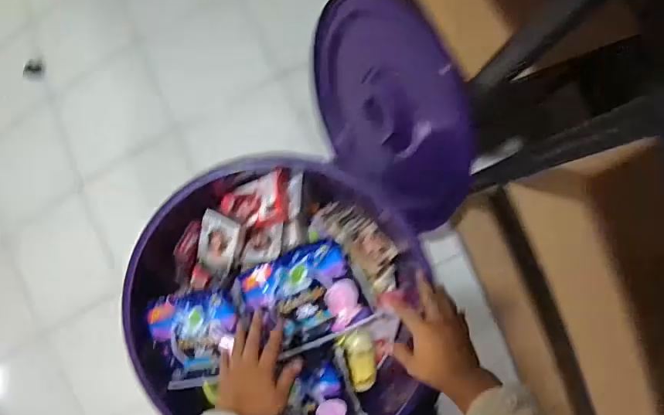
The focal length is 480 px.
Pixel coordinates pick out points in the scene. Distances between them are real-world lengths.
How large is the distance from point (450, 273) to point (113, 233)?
0.88 m

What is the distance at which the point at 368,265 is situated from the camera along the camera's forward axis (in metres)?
0.76

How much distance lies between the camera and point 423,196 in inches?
34.45

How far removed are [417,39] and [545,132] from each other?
1.984ft

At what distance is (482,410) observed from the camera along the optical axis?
41.0 centimetres

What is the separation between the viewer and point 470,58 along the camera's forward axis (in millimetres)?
678

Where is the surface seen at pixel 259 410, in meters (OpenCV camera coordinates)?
(-0.083, 0.226, 0.496)

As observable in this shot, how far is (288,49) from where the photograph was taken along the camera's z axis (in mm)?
1175

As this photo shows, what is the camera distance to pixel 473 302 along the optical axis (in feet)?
3.61

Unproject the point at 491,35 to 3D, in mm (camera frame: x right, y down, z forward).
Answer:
(253, -286, 707)

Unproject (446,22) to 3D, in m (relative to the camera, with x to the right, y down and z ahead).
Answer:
(0.173, -0.291, 0.686)

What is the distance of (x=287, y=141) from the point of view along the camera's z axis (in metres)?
1.19

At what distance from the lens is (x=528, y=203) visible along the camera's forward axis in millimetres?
695

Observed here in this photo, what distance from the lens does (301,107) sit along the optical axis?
1.17 m

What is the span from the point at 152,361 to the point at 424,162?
1.972 ft

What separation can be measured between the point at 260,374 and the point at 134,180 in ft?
2.76
